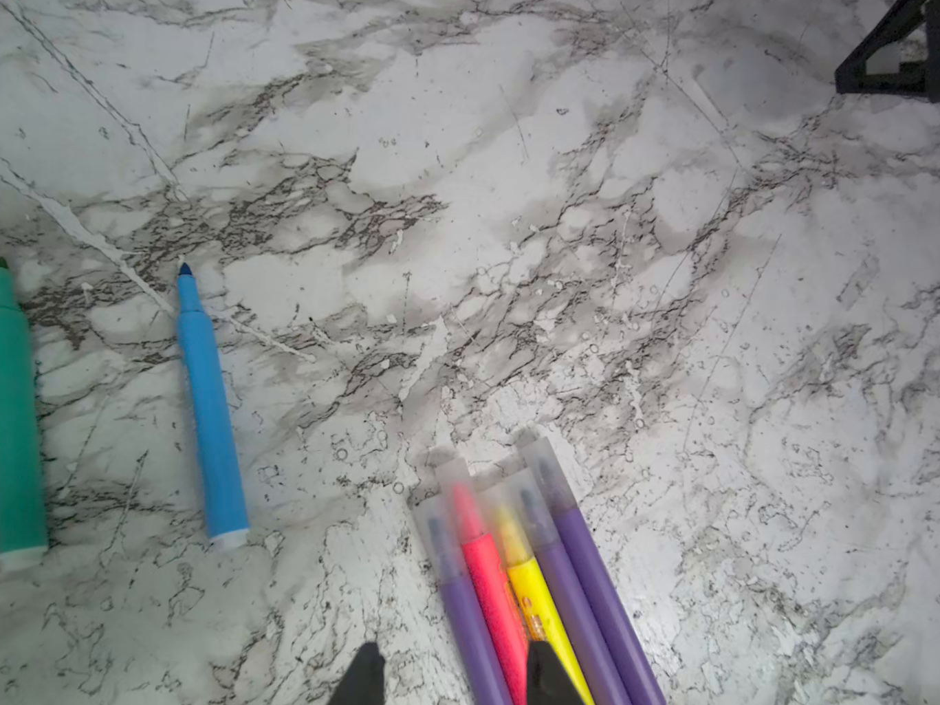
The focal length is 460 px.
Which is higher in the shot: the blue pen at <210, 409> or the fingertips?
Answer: The blue pen at <210, 409>
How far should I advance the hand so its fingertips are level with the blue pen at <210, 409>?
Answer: Approx. 111mm
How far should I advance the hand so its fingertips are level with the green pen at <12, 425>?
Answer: Approx. 93mm
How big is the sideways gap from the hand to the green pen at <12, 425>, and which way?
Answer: Left: 170mm
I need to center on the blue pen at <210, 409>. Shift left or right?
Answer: Left
